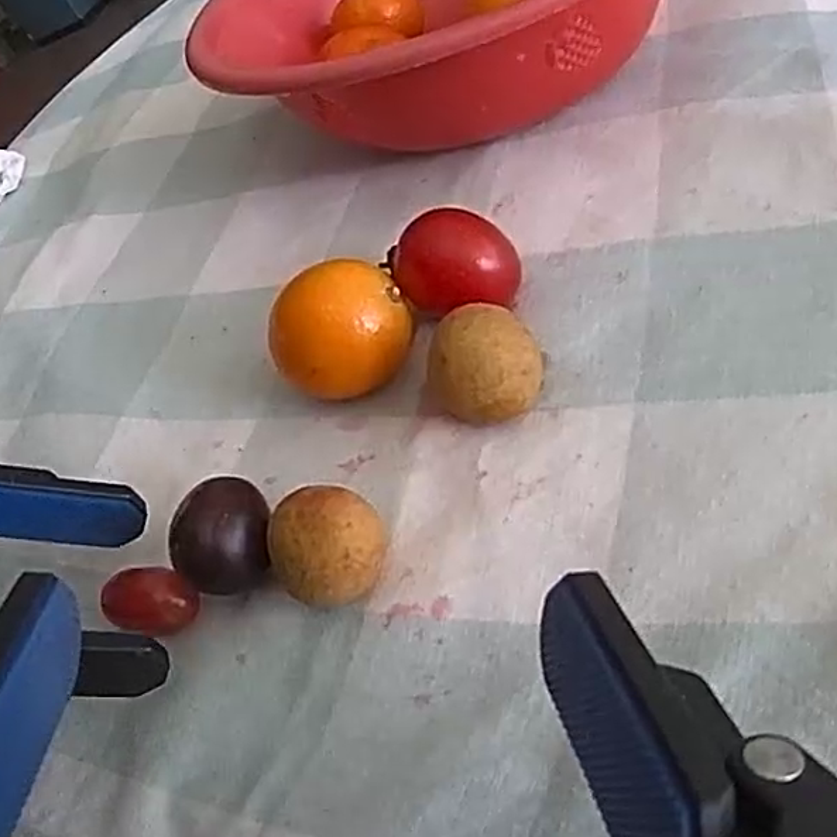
Query: Suppose you tipped the photo onto its side so its top edge faced right. Which of the brown round fruit located at (x=328, y=541) or the red tomato located at (x=453, y=260) would sit nearer the left edge?
A: the brown round fruit B: the red tomato
Result: A
Query: Which side of the photo, bottom or top, should a crop start from so that the brown round fruit located at (x=328, y=541) disappears before the red tomato located at (x=453, y=260)?
A: top B: bottom
Result: B
